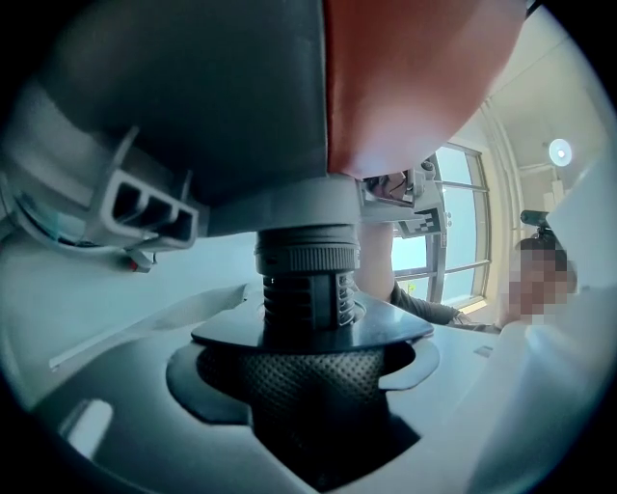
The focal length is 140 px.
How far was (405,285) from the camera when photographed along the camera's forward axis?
2.168m

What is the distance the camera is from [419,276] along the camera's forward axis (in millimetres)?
2045

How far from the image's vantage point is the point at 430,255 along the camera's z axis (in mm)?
2082

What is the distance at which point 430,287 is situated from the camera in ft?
6.994
